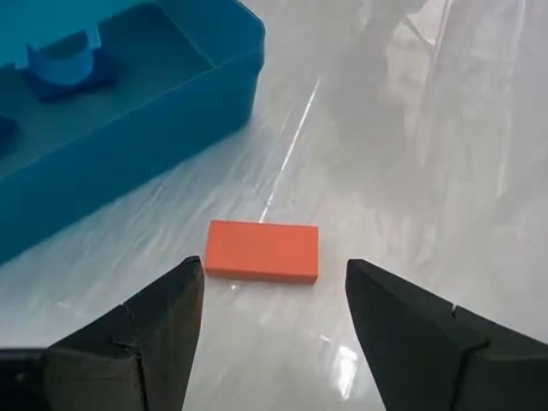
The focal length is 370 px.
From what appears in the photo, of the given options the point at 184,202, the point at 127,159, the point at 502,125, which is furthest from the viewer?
the point at 502,125

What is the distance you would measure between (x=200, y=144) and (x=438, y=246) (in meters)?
0.159

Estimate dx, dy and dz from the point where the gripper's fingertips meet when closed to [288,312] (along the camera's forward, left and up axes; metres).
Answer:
(0.094, -0.007, -0.039)

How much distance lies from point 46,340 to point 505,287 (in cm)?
25.6

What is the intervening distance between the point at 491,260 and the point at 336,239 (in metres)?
0.088

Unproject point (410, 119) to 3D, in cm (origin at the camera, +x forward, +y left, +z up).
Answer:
(26.4, -9.4, 6.0)

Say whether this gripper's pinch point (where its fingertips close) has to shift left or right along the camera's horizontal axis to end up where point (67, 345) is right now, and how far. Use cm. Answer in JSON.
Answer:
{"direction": "left", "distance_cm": 3.3}

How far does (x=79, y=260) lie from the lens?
0.701 feet

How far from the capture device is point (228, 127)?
245 millimetres

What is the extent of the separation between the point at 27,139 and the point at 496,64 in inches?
13.74

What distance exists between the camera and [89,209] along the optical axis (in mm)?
222

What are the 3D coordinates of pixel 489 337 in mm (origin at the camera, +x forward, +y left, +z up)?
(65, -36, -22)

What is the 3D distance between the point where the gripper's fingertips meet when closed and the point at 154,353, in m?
0.052

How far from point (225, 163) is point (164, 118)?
0.058 meters

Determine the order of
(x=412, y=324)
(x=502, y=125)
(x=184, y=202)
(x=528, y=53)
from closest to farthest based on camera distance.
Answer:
(x=412, y=324), (x=184, y=202), (x=502, y=125), (x=528, y=53)

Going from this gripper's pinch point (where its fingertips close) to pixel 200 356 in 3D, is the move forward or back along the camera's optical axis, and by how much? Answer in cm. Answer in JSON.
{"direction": "forward", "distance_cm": 8.3}

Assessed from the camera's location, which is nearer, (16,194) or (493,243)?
(16,194)

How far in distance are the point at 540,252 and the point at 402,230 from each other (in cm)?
7.7

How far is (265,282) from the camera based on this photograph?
21.1 cm

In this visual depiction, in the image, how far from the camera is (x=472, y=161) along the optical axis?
0.250m

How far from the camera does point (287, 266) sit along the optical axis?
20.0 centimetres

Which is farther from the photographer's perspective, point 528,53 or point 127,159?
point 528,53

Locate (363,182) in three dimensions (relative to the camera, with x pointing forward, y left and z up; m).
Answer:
(0.242, -0.056, 0.015)

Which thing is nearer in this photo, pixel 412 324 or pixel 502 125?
pixel 412 324

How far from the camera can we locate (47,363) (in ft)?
0.108

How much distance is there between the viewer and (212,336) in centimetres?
19.7

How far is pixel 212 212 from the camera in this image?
23.0 centimetres
